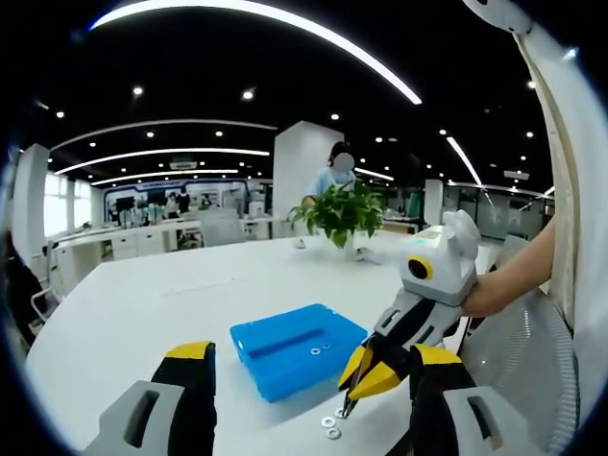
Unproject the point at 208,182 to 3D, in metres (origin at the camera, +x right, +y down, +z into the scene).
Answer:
(-2.520, -1.240, 4.881)

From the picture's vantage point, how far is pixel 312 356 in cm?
26.3

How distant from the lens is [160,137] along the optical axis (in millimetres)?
3321

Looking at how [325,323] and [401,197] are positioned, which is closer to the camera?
[325,323]

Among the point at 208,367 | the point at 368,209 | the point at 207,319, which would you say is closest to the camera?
the point at 208,367

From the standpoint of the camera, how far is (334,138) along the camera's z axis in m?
3.619

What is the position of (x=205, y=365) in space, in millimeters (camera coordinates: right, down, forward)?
(-48, 62, 70)

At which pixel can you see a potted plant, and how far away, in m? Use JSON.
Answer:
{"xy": [341, 214], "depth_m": 0.751}

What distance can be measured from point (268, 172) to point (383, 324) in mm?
5458

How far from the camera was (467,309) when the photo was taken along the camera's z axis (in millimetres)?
140

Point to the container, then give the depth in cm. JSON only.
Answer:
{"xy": [295, 348], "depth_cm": 28.1}

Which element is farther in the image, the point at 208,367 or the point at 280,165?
the point at 280,165

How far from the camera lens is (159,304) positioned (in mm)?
387

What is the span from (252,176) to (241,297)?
518.6 centimetres

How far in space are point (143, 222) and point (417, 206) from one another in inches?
230.82

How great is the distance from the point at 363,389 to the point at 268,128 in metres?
4.353

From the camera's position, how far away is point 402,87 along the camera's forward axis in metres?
1.716

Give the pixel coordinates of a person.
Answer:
(333,176)

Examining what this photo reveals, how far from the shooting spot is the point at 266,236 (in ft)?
13.364

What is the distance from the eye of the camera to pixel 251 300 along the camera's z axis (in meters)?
0.460
